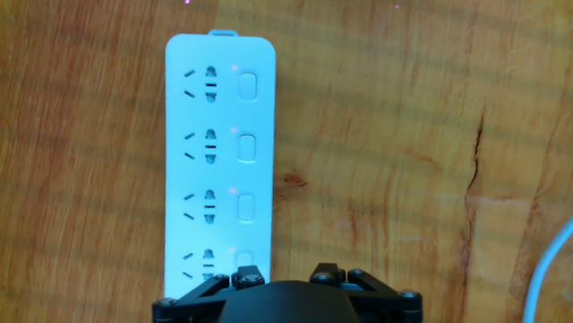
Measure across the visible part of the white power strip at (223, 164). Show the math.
True size ≈ 7.3 cm
Endpoints: (167, 164), (273, 164)
Size in the image = 273 - 167 = 106 px
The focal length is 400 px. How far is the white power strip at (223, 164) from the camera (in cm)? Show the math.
Depth = focal length × true size / size in the image = 400 × 7.3 / 106 = 27.5 cm
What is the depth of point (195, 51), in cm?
27.5
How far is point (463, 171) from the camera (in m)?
0.324
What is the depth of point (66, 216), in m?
0.310
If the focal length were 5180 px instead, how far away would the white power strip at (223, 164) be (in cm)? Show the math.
Depth = focal length × true size / size in the image = 5180 × 7.3 / 106 = 356.7 cm
